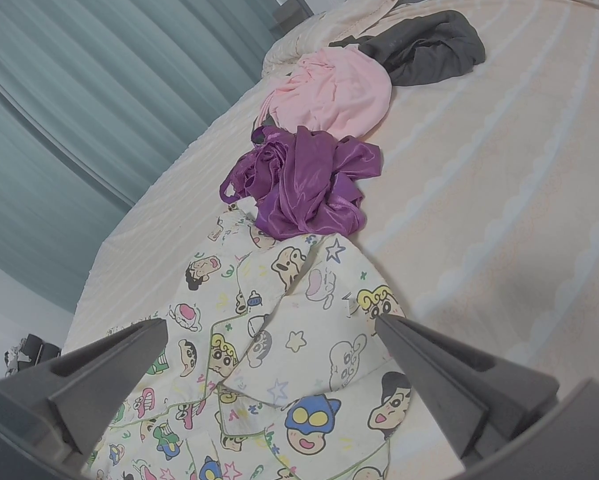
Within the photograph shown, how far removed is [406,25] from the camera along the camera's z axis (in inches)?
10.45

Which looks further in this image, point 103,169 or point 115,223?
point 115,223

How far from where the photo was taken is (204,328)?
0.279m

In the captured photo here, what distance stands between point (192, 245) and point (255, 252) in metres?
0.236

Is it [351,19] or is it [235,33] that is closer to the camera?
[351,19]

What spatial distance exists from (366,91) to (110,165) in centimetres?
163.7

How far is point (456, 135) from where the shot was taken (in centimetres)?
23.0

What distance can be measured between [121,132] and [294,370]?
1.632 m

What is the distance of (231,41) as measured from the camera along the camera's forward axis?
1.078 meters

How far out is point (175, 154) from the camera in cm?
132.0

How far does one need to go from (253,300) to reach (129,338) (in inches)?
7.50

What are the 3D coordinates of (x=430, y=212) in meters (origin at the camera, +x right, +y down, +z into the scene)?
(0.128, -0.023, 0.209)

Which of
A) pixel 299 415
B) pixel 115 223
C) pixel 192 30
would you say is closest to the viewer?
pixel 299 415

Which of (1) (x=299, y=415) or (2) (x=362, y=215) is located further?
(2) (x=362, y=215)

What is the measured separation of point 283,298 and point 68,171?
180.7 centimetres

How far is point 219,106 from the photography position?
1.259 metres

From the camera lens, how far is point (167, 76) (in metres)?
1.016

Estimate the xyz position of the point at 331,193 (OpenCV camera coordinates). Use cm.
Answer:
(3.7, -5.2, 25.6)

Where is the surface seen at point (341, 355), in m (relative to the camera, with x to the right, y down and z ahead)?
(0.037, 0.097, 0.187)

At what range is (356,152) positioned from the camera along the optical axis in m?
0.264

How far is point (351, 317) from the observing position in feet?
0.645

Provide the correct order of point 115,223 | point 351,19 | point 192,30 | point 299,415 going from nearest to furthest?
point 299,415, point 351,19, point 192,30, point 115,223

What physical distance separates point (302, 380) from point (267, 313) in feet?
0.252
